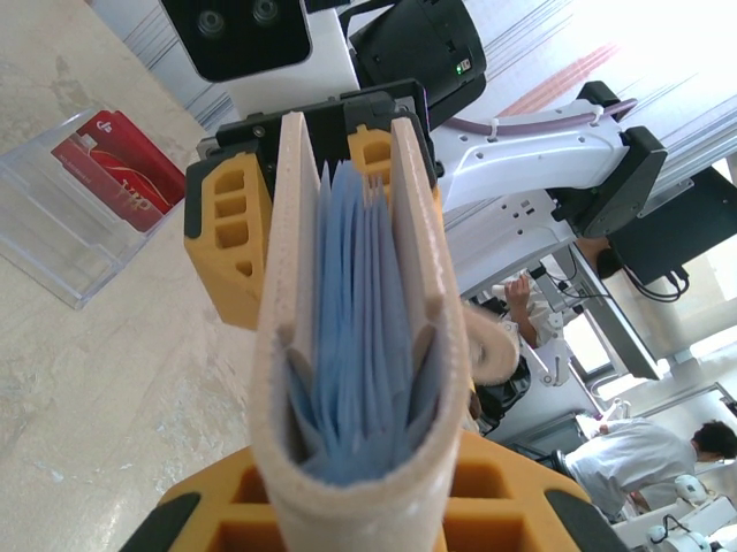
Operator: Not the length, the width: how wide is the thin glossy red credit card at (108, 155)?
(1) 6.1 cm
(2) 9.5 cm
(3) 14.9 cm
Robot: 1
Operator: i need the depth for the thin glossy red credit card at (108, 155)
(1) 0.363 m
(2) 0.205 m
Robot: 1
